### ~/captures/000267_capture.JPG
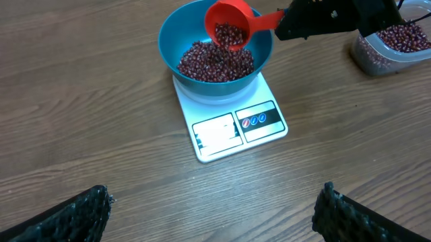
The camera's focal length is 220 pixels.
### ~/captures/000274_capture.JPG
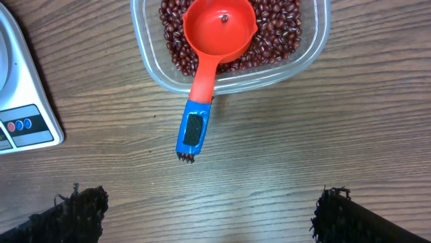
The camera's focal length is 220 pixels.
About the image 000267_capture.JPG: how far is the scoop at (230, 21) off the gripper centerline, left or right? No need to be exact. right 18 mm
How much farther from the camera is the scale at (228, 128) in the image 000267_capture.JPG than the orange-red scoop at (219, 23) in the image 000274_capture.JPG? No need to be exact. 148 mm
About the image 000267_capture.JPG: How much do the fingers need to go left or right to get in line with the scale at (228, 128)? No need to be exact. right 19 mm
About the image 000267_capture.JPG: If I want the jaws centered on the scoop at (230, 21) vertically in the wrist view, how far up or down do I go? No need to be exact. up 65 mm
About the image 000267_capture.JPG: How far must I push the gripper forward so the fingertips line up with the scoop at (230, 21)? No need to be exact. 233 mm
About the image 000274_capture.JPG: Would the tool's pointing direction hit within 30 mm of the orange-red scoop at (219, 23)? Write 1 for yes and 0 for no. 0
